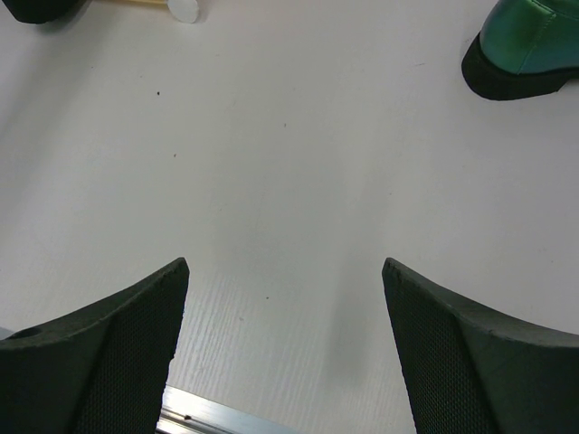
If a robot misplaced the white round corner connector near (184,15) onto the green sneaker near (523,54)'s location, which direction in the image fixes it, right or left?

left

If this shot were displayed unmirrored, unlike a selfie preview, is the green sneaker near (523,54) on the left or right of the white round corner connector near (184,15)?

right

